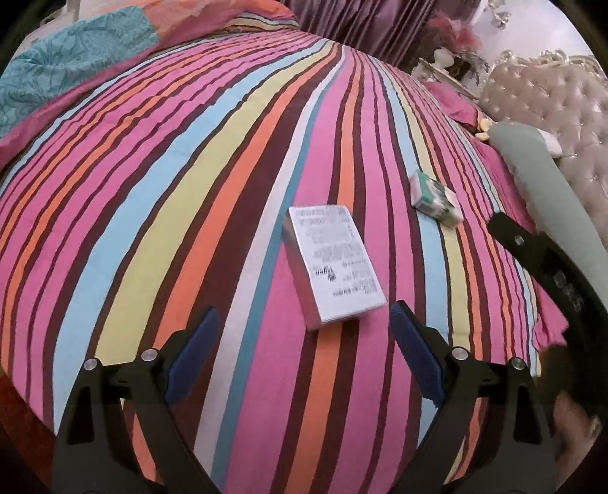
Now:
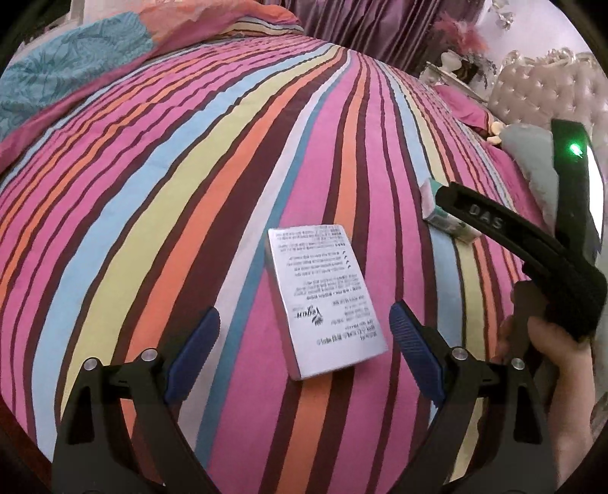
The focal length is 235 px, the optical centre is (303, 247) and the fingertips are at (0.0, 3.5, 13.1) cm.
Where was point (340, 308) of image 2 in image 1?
[348, 269]
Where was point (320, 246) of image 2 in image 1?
[330, 221]
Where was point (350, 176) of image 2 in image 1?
[349, 168]
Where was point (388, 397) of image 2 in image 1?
[387, 350]
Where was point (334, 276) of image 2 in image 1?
[343, 244]
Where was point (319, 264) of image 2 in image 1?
[330, 235]
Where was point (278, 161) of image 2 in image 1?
[287, 153]
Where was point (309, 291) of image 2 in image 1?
[324, 255]
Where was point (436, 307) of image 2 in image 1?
[424, 282]
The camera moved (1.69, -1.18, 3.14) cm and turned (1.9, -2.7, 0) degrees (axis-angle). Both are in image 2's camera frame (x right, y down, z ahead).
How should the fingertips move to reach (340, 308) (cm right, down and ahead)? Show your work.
In image 1: (348, 269)
Lens distortion: small
With the camera's turn undone = (348, 269) rotated by (-1.9, 2.7, 0) degrees = (360, 277)
Parallax in y = 277 - 308 = -31 px
Pixels from centre = 277 - 247 = 30 px
Depth = (focal length * move down - pixels from centre * move ahead) / parallax = (235 * (-1.18) - 30 * 3.14) / (-31) = (-277.3 - 94.2) / (-31) = -371.5 / (-31) = 12.0 cm
Right of the camera = (x - centre x) * depth / focal length = (340 - 303) * 12.0 / 235 = 1.9 cm
Down from the camera = (y - centre y) * depth / focal length = (308 - 247) * 12.0 / 235 = 3.1 cm
Offset = (right, down, depth) - fingertips = (1.9, 3.1, 12.0) - (0.0, 3.5, 13.1) = (1.9, -0.4, -1.1) cm
Would the fingertips close on that exact spot? yes
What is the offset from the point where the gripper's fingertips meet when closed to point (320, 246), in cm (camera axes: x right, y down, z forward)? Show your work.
In image 1: (330, 221)
Lens distortion: small
With the camera's turn undone = (330, 221) rotated by (-1.9, 2.7, 0) degrees = (341, 229)
Parallax in x = 341 - 320 = 21 px
Pixels from centre = 341 - 303 = 38 px
Depth = (focal length * move right - pixels from centre * move ahead) / parallax = (235 * 1.69 - 38 * 3.14) / 21 = (397.15 - 119.32) / 21 = 277.83 / 21 = 13.2 cm
Right of the camera = (x - centre x) * depth / focal length = (320 - 303) * 13.2 / 235 = 1.0 cm
Down from the camera = (y - centre y) * depth / focal length = (246 - 247) * 13.2 / 235 = -0.1 cm
Offset = (right, down, depth) - fingertips = (1.0, -0.1, 13.2) - (0.0, 3.5, 13.1) = (1.0, -3.6, 0.1) cm
Would the fingertips close on that exact spot? no
